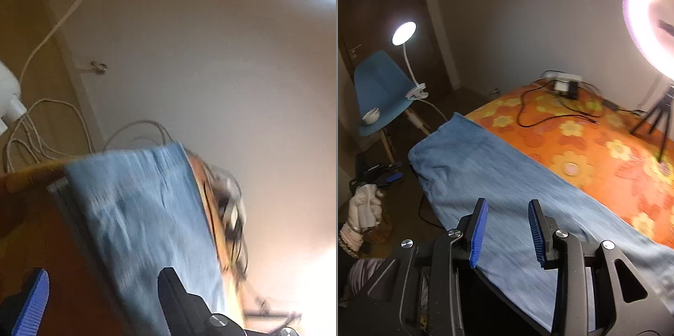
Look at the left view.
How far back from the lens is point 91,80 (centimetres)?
The camera is 87.7 centimetres from point 91,80.
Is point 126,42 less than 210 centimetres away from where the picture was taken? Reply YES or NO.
YES
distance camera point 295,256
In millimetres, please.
Estimated at 710 millimetres.
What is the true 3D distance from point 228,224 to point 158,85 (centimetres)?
Somewhere around 50.0 centimetres.
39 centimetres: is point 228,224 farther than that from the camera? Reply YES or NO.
YES
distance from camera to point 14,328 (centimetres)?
That's 5.3 centimetres.
